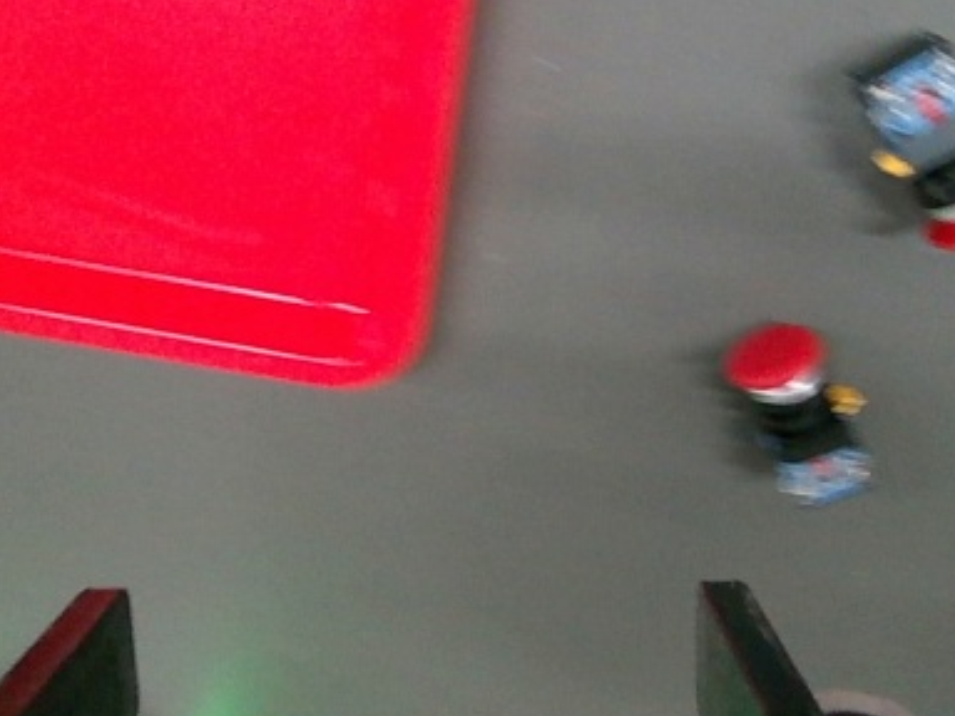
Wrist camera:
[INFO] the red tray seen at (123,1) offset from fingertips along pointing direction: 23 cm
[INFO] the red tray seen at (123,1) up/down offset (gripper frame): 15 cm up
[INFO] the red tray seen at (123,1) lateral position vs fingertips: 13 cm left
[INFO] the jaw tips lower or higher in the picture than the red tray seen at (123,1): lower
